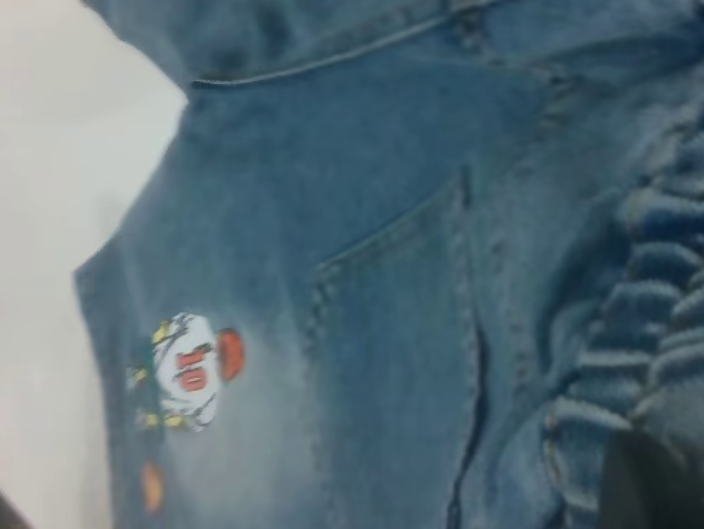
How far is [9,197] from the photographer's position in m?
0.696

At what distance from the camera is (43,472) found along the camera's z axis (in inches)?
26.33

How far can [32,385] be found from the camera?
678mm

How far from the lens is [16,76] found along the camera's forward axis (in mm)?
665

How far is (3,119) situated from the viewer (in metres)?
0.699

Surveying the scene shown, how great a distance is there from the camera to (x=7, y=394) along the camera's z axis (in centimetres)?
73.4

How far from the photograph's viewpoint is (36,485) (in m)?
0.688
